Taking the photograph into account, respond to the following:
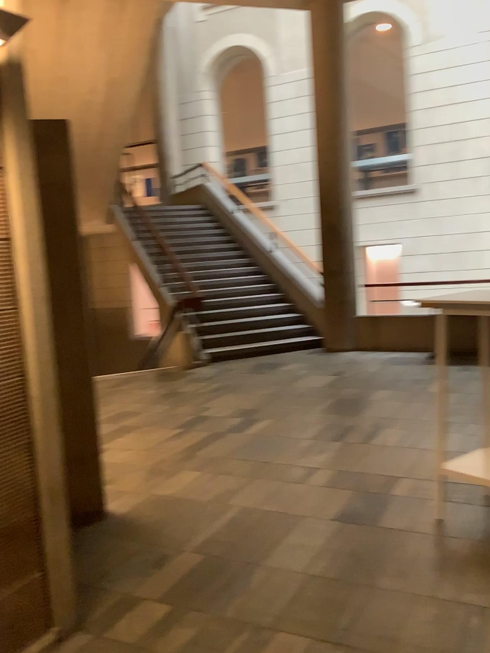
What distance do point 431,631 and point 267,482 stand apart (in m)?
1.76

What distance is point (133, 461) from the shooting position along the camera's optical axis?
185 inches

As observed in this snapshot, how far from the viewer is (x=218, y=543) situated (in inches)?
130

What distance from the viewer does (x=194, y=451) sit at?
4829mm

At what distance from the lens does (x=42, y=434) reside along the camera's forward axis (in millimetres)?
2440

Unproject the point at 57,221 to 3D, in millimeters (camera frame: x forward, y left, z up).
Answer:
(3434, 1003, 563)

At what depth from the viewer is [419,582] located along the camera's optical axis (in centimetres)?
281

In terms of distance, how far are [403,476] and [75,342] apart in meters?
2.17

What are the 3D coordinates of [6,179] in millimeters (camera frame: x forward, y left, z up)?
(2315, 864, 534)

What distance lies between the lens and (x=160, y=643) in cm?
247

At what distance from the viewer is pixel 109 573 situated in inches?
119

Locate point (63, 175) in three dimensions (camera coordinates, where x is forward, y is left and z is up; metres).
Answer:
(3.53, 1.00, 0.83)

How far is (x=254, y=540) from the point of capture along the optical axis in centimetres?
331

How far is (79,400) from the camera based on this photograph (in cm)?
367

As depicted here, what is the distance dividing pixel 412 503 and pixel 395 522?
10.7 inches

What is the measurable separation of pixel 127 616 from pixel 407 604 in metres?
1.15
